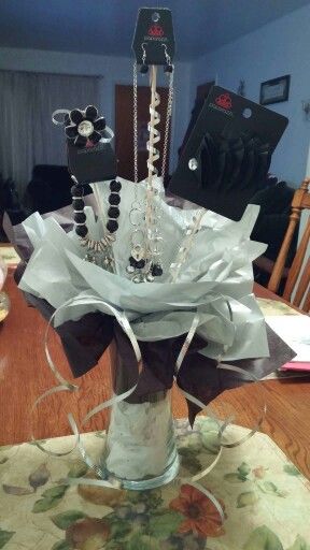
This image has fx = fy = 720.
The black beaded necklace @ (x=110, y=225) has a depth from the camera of 99 centimetres.
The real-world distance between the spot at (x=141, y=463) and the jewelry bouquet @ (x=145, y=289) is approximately 30 centimetres.
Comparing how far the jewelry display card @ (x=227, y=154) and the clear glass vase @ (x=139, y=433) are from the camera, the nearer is the jewelry display card.
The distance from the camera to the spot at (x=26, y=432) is 125 centimetres.
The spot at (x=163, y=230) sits 107 centimetres from the camera.
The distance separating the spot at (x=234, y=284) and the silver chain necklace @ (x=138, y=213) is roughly 17 centimetres.
